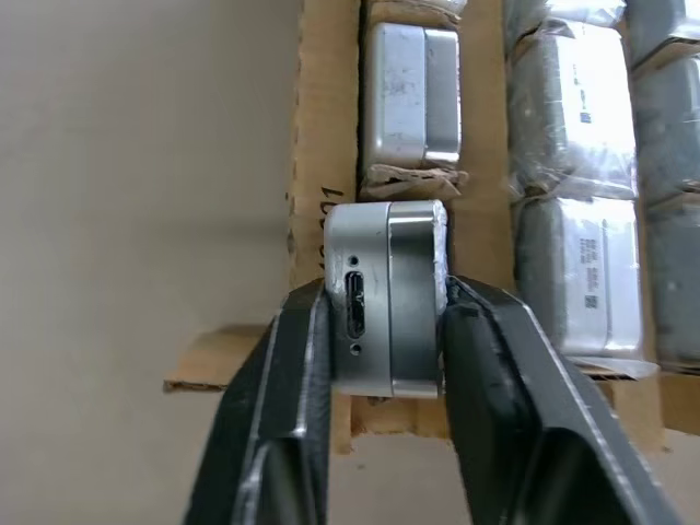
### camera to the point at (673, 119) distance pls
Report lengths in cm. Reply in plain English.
The point at (673, 119) is at a depth of 11.5 cm.

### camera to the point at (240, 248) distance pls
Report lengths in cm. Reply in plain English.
The point at (240, 248) is at a depth of 13.7 cm.

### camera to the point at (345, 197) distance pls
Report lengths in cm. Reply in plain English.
The point at (345, 197) is at a depth of 11.3 cm.

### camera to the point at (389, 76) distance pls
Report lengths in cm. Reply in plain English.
The point at (389, 76) is at a depth of 11.2 cm.

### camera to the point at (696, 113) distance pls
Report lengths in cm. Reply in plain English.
The point at (696, 113) is at a depth of 11.4 cm.

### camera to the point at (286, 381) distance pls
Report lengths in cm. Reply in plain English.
The point at (286, 381) is at a depth of 6.3 cm.

